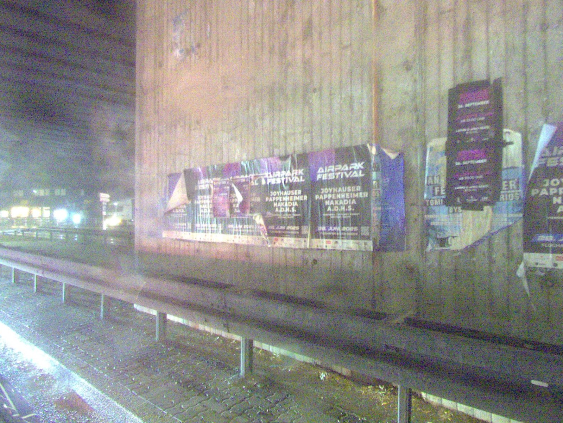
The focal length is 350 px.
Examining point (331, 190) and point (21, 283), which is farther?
point (21, 283)

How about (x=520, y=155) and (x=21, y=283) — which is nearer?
(x=520, y=155)

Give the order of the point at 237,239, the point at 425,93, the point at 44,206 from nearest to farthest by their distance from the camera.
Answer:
the point at 425,93, the point at 237,239, the point at 44,206

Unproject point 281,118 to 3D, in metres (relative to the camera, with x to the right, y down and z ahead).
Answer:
(0.00, -0.86, 3.36)

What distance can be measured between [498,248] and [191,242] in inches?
124

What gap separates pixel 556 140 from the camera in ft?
6.75

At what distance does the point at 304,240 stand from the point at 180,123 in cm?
231

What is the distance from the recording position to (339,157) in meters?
2.96

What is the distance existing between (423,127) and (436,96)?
216mm

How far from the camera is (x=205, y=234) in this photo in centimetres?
404

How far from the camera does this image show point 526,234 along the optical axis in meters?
2.14

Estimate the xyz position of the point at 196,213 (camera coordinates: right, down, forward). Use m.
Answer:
(-1.01, 0.02, 4.18)

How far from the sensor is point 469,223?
2.34 meters

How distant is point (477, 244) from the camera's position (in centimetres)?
229

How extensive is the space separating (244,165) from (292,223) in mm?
878

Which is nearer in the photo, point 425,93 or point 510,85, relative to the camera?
point 510,85

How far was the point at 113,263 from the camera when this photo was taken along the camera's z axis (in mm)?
10203

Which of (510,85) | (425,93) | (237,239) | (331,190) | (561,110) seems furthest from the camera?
(237,239)

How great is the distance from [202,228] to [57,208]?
2507 inches

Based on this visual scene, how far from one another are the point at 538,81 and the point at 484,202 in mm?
758

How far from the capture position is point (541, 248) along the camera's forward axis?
6.87 feet

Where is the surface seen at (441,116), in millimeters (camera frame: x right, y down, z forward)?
(1119, -645, 2462)

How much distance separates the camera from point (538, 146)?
2.13 m
